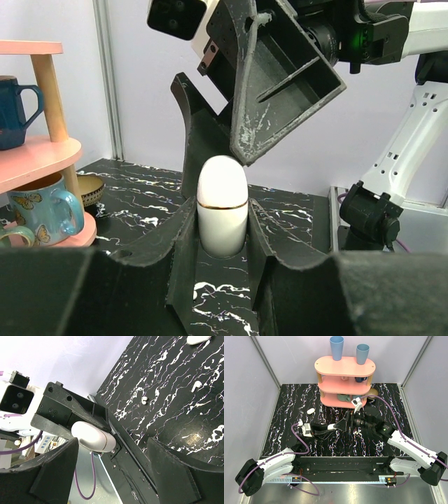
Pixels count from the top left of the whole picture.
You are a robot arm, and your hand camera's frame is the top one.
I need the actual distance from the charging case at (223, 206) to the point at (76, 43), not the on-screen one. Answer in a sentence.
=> As the crow flies, the charging case at (223, 206) to the point at (76, 43) is 84.7 centimeters.
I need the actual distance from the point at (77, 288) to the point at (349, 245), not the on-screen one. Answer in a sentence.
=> As the crow flies, the point at (77, 288) to the point at (349, 245) is 54.1 centimeters.
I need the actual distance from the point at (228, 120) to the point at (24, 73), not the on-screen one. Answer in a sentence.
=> As the crow flies, the point at (228, 120) to the point at (24, 73) is 65.3 centimeters.
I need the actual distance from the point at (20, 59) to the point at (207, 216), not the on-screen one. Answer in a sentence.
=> As the crow flies, the point at (20, 59) to the point at (207, 216) is 74.4 centimeters.
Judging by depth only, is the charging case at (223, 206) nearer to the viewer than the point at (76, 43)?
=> Yes
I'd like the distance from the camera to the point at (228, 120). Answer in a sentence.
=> In this image, the depth of the point at (228, 120) is roughly 23.8 centimeters.
